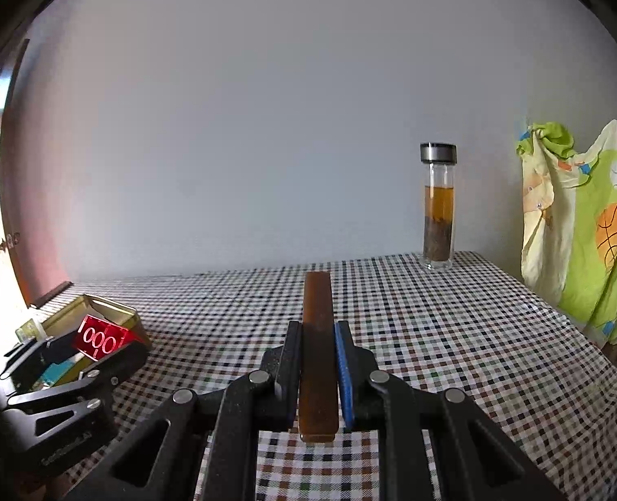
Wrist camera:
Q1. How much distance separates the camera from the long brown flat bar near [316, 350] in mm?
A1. 105

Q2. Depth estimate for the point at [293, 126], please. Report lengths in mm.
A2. 397

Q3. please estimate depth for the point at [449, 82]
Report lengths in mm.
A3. 347

